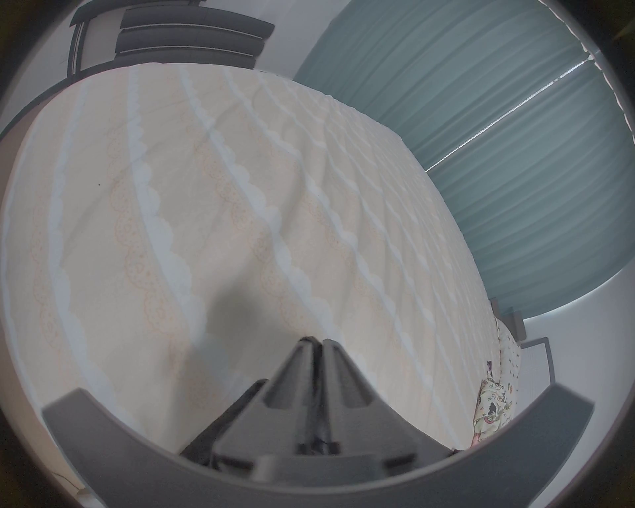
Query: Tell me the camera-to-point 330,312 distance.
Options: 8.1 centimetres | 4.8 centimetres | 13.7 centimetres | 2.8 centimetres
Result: 13.7 centimetres
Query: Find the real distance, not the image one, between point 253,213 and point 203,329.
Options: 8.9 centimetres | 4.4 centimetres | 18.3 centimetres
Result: 8.9 centimetres
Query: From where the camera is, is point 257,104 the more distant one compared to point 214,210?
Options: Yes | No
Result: Yes
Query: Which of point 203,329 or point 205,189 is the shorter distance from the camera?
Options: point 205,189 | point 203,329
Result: point 203,329
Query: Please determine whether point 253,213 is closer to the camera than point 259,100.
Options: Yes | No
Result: Yes
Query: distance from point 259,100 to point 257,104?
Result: 2.1 centimetres
